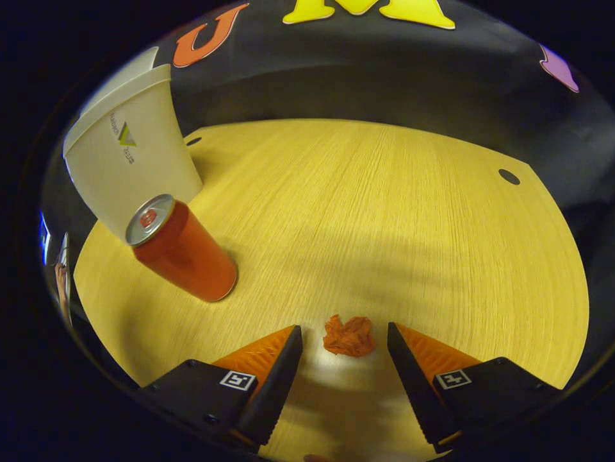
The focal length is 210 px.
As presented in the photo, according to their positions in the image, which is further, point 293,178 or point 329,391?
point 293,178

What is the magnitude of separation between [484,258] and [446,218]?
0.255 feet

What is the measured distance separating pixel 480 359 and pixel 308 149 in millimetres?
429

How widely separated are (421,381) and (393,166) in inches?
12.70

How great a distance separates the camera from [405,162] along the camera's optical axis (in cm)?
30.2

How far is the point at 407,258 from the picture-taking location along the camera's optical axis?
0.192m

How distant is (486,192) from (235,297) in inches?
15.74

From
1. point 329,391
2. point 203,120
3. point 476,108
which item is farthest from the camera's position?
point 203,120

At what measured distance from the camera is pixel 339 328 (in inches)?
5.90

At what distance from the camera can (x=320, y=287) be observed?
188 mm

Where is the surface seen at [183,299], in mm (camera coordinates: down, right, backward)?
(87, -151, -198)

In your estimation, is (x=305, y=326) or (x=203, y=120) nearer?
(x=305, y=326)

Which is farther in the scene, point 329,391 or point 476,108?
point 476,108

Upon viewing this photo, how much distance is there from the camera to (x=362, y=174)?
0.953 ft

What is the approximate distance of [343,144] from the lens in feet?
1.173

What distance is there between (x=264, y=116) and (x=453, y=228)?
0.561 metres

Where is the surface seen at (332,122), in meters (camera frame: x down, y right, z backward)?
(-0.302, 0.049, -0.436)

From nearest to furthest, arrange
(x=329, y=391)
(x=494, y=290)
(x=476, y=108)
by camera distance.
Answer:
(x=329, y=391)
(x=494, y=290)
(x=476, y=108)

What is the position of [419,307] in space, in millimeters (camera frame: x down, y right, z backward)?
(79, 100, -155)

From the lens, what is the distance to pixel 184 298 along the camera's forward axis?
0.199 meters

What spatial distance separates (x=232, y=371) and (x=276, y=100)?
0.594m

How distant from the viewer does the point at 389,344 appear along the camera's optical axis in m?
0.124

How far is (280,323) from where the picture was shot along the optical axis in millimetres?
167
